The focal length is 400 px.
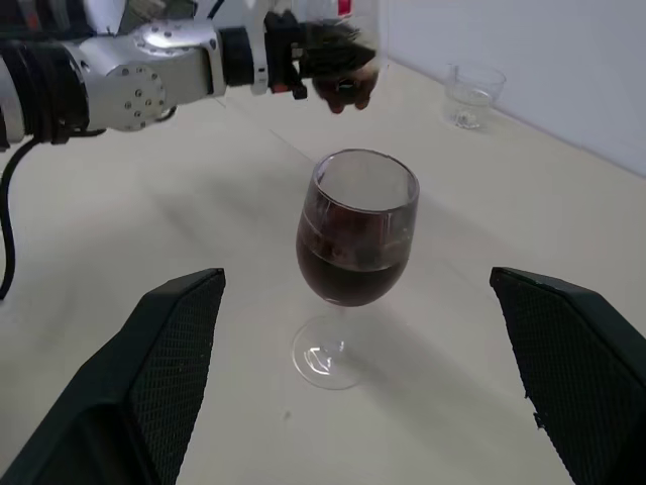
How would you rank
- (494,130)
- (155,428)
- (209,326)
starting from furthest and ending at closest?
(494,130), (209,326), (155,428)

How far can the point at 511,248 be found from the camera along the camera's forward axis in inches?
17.78

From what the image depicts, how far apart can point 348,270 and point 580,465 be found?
15.7 centimetres

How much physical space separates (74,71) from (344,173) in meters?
0.200

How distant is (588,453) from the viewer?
68mm

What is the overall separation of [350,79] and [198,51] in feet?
0.448

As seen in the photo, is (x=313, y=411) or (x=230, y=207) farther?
(x=230, y=207)

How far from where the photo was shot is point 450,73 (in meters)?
0.627

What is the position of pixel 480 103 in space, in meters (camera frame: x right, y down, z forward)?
(0.252, -0.212, 0.606)

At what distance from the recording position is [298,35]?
324 mm

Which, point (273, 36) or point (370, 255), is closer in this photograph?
point (370, 255)

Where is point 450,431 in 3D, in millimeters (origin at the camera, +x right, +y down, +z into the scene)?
(102, 143, 300)

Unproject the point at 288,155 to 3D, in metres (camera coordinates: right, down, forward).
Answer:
(-0.037, -0.116, 0.534)

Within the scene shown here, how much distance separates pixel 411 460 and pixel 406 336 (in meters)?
0.102

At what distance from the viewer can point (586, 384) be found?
0.224 ft

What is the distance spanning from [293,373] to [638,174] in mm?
603

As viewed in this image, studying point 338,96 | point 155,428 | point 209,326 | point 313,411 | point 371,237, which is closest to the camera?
point 155,428

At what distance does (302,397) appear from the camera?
0.309 m

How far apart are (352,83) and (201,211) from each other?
211mm

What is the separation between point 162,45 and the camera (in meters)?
0.296

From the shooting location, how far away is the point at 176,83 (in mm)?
310

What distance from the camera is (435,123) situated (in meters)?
0.633

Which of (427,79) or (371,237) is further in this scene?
(427,79)
